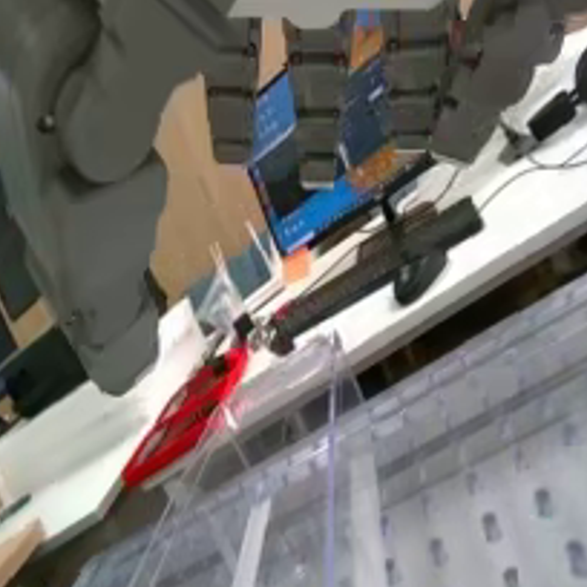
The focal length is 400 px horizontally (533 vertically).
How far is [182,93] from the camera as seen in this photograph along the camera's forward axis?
8.637 feet

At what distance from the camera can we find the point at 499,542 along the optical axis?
0.17 meters

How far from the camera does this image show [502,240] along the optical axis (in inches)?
22.97

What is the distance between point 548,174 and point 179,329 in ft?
3.27

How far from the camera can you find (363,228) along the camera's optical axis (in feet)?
3.95

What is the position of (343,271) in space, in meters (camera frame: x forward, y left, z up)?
(0.908, -0.115, 0.037)

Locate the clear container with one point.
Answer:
(332, 456)

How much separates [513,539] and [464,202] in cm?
67.6

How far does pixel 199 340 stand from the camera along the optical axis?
1.30 metres

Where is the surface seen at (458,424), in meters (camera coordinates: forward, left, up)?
(0.241, -0.101, -0.060)

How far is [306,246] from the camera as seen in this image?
99.1cm

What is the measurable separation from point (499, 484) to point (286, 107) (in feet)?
2.89

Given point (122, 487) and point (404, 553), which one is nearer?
point (404, 553)

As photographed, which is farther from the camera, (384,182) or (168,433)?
(384,182)

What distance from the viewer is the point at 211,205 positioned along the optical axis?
8.988 ft

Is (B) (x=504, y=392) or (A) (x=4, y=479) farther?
(A) (x=4, y=479)

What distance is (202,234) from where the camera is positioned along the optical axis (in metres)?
2.79

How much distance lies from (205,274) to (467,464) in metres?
2.73
